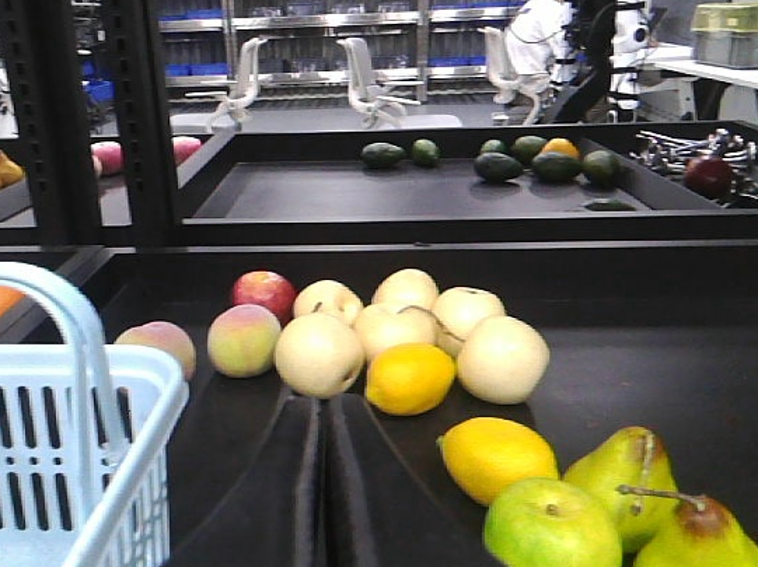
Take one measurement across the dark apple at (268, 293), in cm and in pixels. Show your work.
Actual size ≈ 6.8 cm
Edge pixels: (236, 281), (292, 303)
Size in pixels = √((292 − 236)² + (303 − 281)²) = 60 px
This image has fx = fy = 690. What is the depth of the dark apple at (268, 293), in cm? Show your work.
Distance = focal length × actual size ÷ size in pixels = 690 × 6.8 ÷ 60 = 78.2 cm
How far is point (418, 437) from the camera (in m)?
0.60
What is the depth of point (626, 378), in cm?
68.1
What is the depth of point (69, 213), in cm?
92.5
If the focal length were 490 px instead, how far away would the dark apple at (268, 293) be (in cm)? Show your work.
Distance = focal length × actual size ÷ size in pixels = 490 × 6.8 ÷ 60 = 55.5 cm
